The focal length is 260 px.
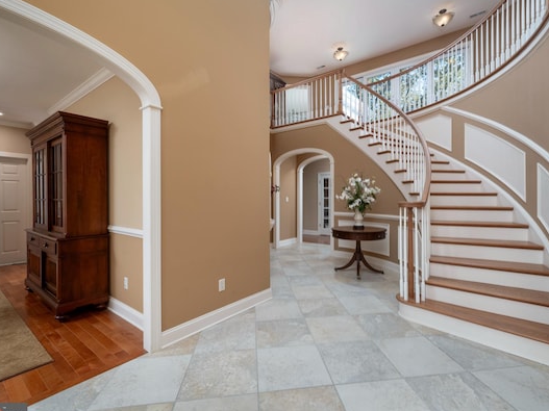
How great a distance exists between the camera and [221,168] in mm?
2580

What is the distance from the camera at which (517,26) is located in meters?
3.19

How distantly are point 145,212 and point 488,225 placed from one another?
3.60 m

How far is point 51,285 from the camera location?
297 cm

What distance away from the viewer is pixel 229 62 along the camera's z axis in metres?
2.66

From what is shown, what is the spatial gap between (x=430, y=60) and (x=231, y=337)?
5.76 meters

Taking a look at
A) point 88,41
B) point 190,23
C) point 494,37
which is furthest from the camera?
point 494,37

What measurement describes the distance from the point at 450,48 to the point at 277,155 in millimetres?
3951

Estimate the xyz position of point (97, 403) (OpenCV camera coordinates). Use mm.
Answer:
(-1048, 1181, 1602)

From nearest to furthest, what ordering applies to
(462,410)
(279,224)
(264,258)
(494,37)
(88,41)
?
(462,410)
(88,41)
(264,258)
(494,37)
(279,224)

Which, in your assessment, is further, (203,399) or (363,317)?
(363,317)

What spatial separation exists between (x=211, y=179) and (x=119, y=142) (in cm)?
116

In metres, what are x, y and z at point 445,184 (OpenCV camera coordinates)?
(2.63, -0.32, 3.79)

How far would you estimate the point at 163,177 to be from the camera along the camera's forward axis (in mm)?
2134

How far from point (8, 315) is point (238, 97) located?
11.0ft

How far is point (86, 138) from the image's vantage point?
9.32ft

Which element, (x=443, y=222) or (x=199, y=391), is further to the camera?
(x=443, y=222)

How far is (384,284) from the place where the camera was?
3582 millimetres

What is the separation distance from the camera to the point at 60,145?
288cm

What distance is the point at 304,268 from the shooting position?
14.6 ft

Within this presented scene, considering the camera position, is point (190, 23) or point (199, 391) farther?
point (190, 23)

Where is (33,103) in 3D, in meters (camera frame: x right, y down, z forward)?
(-3.62, -1.55, 4.11)

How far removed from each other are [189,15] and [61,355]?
9.96ft
